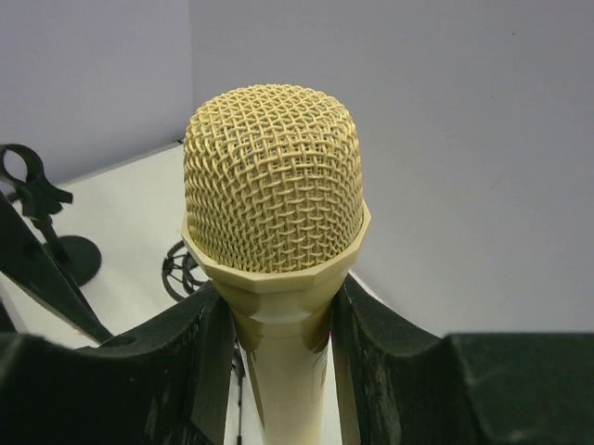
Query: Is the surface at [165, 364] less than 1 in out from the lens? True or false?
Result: False.
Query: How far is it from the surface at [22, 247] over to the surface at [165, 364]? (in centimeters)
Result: 15.6 cm.
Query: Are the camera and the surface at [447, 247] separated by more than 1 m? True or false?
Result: False.
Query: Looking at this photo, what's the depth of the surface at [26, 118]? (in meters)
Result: 0.649 m.
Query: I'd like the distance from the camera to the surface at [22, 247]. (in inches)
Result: 6.8 in.
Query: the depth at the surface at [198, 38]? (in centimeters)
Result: 75.9 cm.
